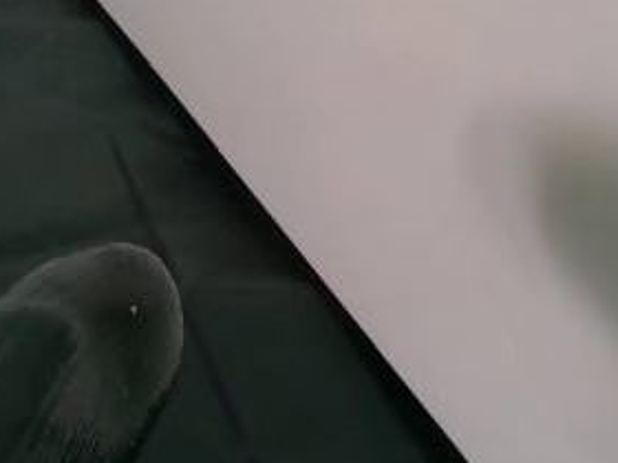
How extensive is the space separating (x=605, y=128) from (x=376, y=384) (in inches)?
5.64

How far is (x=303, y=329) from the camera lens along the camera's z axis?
0.874 feet

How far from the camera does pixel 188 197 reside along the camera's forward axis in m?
0.328

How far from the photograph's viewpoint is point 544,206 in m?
0.136

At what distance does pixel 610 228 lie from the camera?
0.400 feet

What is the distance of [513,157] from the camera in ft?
0.461

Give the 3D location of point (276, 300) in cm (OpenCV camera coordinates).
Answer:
(-0.9, 2.1, 27.7)

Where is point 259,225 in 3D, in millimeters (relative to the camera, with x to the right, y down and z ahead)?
(-16, -2, 308)

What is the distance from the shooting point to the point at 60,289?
0.275 ft

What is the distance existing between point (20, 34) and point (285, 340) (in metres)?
0.276

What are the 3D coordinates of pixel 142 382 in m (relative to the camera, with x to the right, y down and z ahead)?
(-0.016, 0.015, 0.090)

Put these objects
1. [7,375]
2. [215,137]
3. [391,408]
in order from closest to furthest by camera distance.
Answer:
[7,375] → [391,408] → [215,137]

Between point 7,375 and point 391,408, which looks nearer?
point 7,375

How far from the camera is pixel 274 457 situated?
23.1 cm

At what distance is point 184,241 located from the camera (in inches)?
12.07

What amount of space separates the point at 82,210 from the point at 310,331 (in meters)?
0.109

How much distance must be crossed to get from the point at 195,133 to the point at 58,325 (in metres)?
0.292

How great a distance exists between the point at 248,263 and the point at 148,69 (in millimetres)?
159

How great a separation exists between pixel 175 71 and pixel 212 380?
0.484 feet

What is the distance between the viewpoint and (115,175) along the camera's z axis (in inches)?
13.62

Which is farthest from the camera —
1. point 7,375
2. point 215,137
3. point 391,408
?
point 215,137
